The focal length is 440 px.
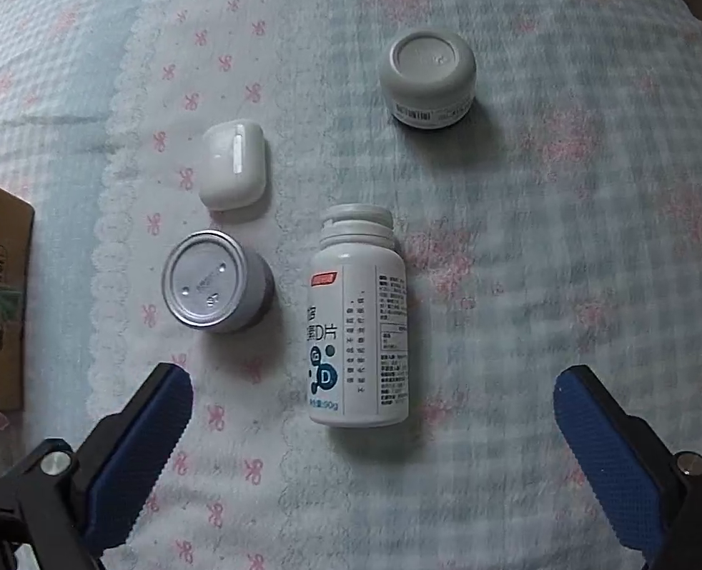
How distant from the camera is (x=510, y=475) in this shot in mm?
207

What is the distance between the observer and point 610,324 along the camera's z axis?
0.21m

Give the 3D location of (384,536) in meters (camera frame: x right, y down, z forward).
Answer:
(0.017, 0.139, 0.211)

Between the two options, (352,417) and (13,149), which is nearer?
(352,417)

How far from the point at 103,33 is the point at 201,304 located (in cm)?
30.4

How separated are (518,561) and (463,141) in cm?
24.7

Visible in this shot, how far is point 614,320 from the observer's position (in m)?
0.21

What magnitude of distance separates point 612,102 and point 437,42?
0.13 metres

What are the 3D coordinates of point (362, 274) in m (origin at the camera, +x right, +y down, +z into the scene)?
(0.005, -0.005, 0.202)

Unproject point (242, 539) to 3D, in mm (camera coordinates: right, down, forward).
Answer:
(-65, 152, 222)

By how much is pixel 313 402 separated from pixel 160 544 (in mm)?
158

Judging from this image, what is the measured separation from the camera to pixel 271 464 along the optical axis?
232 mm

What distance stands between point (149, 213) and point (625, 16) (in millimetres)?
387

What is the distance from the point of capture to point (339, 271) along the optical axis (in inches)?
8.00

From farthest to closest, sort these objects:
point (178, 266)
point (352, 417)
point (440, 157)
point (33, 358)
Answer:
point (33, 358) > point (440, 157) > point (178, 266) > point (352, 417)

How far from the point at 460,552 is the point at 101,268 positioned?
0.953 feet

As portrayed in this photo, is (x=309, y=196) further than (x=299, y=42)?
No

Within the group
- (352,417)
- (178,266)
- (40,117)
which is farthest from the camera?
(40,117)

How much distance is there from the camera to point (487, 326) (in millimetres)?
226

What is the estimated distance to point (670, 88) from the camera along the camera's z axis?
0.745ft

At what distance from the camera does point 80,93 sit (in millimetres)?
301

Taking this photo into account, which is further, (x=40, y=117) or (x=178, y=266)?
(x=40, y=117)

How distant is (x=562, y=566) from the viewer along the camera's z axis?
18.8 cm
